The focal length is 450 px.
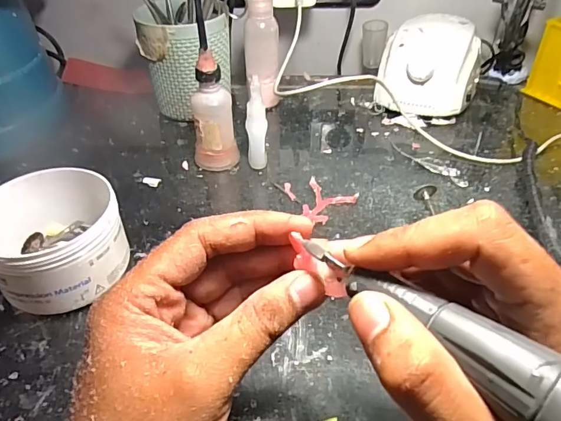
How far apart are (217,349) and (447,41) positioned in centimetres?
45.2

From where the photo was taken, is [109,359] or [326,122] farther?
[326,122]

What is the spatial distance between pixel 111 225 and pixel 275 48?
0.282m

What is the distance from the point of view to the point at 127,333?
17.1cm

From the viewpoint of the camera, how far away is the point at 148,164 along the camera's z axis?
1.467 ft

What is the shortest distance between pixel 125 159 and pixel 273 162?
0.486 feet

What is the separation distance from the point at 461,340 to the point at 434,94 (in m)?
0.402

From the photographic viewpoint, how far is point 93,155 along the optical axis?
0.453 m

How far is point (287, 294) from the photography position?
18.7 cm

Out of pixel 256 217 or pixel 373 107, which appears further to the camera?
pixel 373 107

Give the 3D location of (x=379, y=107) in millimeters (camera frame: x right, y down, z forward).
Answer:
(114, -119, 523)

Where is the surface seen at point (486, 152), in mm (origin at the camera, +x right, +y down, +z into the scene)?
(210, -59, 460)

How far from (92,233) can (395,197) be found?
0.255 m

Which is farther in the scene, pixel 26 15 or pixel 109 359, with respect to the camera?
pixel 26 15

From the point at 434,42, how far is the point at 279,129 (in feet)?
0.637

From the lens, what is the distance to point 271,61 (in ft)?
1.620

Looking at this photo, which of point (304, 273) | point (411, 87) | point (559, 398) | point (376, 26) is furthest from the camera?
point (376, 26)

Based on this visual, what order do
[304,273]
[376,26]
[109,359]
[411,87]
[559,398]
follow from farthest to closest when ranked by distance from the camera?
[376,26] → [411,87] → [304,273] → [109,359] → [559,398]

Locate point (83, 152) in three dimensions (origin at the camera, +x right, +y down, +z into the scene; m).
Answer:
(-0.199, -0.058, 0.458)

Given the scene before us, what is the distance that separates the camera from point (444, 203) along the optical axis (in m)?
0.402

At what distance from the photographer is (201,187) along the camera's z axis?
0.420 meters

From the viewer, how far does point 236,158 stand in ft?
1.454

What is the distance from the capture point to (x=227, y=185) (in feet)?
1.384
